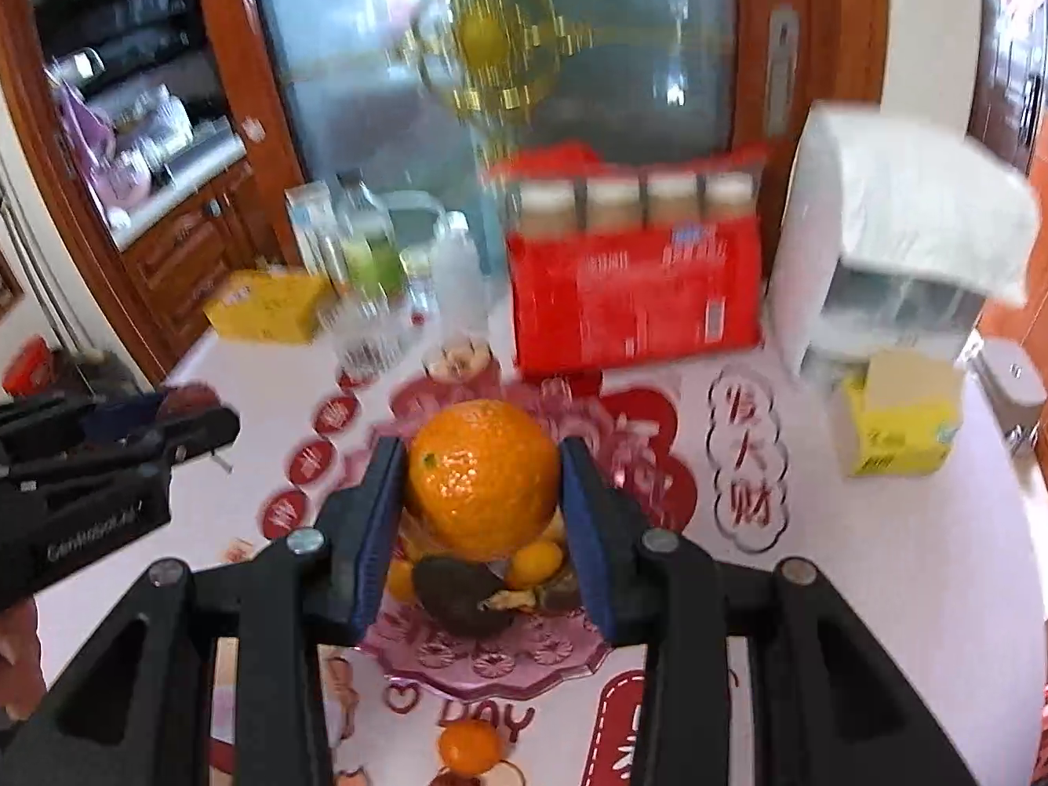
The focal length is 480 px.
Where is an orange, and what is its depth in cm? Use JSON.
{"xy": [485, 469], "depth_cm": 10.2}
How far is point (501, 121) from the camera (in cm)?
56.3
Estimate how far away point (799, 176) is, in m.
0.41
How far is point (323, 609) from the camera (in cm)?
6.6
